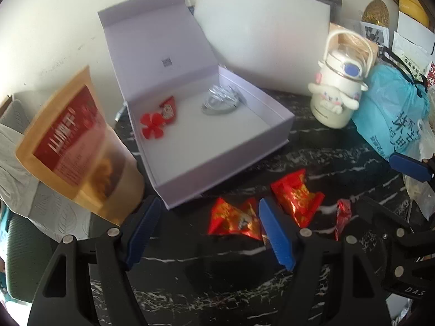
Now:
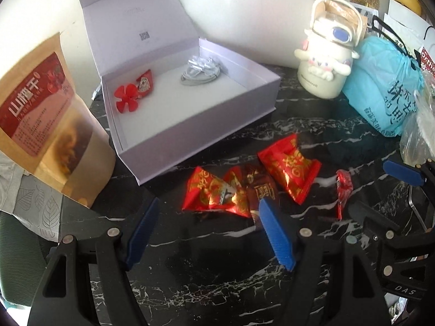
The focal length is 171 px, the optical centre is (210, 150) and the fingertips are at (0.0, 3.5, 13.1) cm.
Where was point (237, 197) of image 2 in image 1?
[251, 225]
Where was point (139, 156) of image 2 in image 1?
[170, 187]
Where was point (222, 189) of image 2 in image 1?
[240, 219]
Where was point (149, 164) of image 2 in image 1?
[178, 193]
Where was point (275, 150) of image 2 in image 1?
[286, 183]
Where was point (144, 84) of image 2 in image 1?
[168, 111]
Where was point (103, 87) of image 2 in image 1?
[129, 113]
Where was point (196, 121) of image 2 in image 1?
[221, 159]
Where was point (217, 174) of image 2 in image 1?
[236, 205]
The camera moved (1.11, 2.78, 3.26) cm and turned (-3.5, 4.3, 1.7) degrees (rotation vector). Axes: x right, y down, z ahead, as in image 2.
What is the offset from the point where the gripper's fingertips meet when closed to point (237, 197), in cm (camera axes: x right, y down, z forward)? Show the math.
In image 1: (251, 225)
Lens distortion: too large to triangulate
Estimated depth ≈ 14.6 cm
Right of the camera ≈ 2.3 cm
Down from the camera ≈ 4.2 cm
Offset = (right, down, depth) − fingertips = (2.3, 4.2, 14.6) − (0.0, 3.5, 13.1) = (2.3, 0.7, 1.5) cm
Would the fingertips close on that exact spot? maybe
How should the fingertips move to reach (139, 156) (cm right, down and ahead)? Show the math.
In image 1: (170, 187)
Lens distortion: too large to triangulate
Estimated depth ≈ 15.8 cm
Right of the camera ≈ -7.0 cm
Down from the camera ≈ 0.5 cm
Offset = (right, down, depth) − fingertips = (-7.0, 0.5, 15.8) − (0.0, 3.5, 13.1) = (-7.0, -3.0, 2.7) cm
Would the fingertips close on that exact spot? no
